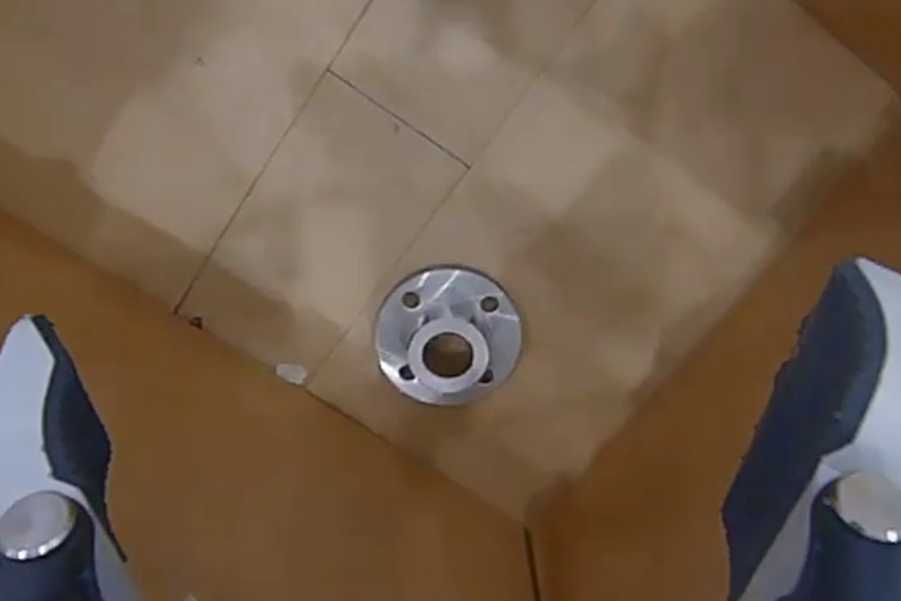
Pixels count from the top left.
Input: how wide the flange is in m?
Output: 0.057
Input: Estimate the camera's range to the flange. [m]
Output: 0.295
